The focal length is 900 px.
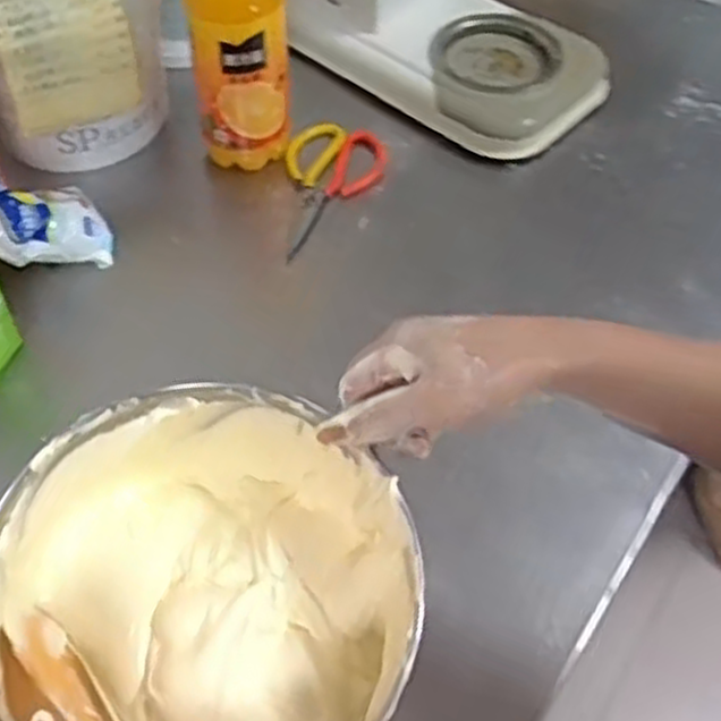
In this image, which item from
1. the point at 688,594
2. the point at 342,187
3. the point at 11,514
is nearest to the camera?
the point at 11,514

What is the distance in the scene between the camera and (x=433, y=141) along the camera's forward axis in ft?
3.151

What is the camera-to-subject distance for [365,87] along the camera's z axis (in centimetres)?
100.3

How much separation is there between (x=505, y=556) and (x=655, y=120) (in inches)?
22.08

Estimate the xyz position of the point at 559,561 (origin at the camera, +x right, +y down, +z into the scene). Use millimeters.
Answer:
(147, 148, 699)

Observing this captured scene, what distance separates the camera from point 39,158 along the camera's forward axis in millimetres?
898

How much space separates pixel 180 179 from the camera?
939 mm

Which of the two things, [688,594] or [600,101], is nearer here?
[600,101]

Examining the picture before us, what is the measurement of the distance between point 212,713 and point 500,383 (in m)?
0.226

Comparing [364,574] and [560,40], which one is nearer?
[364,574]

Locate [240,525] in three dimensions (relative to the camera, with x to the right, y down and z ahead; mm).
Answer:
(-73, 100, 555)

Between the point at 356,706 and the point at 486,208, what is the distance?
1.850ft

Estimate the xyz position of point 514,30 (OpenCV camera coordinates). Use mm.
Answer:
(178, -384, 1031)

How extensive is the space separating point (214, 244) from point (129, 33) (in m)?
0.215

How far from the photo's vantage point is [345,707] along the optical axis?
49.9cm

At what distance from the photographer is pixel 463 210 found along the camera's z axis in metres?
0.932

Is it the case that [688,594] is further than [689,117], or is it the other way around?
[688,594]

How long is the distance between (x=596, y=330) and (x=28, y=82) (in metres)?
0.574

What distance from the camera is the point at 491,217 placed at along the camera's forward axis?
927 millimetres

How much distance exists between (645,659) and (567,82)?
3.100ft

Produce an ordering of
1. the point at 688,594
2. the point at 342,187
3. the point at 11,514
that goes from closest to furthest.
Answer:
the point at 11,514, the point at 342,187, the point at 688,594

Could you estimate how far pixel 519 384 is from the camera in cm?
45.6

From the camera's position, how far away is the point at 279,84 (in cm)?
85.5
